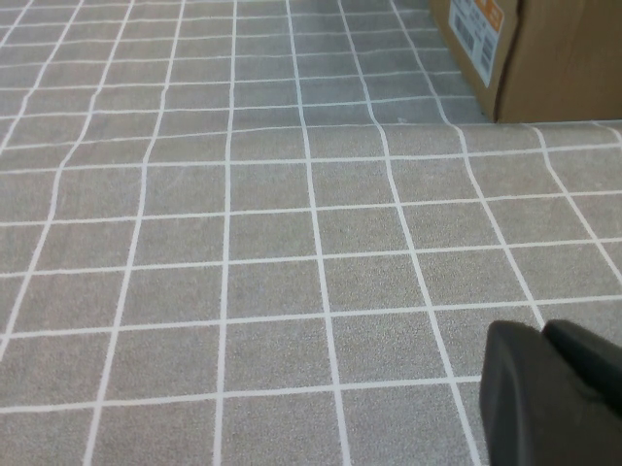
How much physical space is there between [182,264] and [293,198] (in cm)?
7.7

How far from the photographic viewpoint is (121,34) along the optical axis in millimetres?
515

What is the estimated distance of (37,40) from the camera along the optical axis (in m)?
0.511

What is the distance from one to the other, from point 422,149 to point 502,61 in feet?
0.236

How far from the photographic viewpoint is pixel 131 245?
0.318 metres

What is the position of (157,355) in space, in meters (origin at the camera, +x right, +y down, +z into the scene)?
(-0.067, 0.049, 0.265)

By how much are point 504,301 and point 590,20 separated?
18.5 cm

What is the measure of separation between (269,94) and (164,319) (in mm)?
216

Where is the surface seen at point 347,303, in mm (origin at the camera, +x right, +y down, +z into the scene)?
(19, 28, 285)

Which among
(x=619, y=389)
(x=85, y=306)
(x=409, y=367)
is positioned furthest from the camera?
(x=85, y=306)

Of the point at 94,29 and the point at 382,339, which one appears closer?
the point at 382,339

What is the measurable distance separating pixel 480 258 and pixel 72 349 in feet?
0.665

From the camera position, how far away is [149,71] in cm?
46.4

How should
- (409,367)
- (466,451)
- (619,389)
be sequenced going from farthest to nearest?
(409,367)
(466,451)
(619,389)

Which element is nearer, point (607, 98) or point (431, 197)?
point (431, 197)

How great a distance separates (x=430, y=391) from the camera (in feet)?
0.814

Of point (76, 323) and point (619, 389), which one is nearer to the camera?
point (619, 389)

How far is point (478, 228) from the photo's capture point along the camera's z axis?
32.2cm

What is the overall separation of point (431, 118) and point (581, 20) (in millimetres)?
104

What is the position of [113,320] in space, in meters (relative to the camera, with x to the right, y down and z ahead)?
(-0.092, 0.035, 0.280)

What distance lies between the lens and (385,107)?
416 millimetres

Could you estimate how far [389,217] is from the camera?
1.082 feet

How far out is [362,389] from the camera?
0.250 meters
